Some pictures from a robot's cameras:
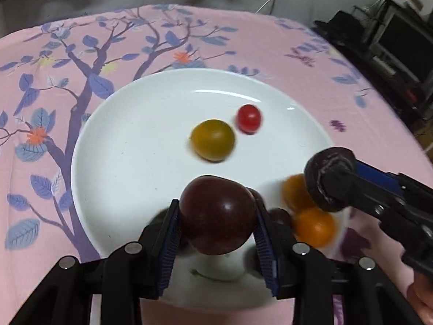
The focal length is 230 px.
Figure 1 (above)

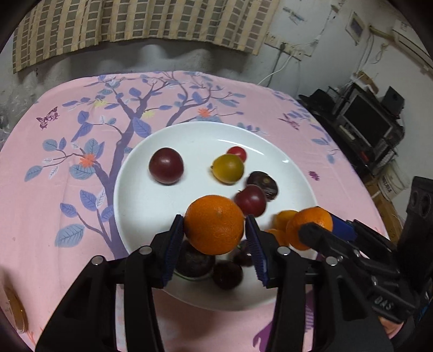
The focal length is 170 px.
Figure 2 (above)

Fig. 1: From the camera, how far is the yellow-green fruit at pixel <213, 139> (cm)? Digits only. 19.5
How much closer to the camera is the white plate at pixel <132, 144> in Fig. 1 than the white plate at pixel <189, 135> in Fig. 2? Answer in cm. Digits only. 3.6
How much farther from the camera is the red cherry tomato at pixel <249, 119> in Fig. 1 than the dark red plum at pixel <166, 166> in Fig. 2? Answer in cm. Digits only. 5.8
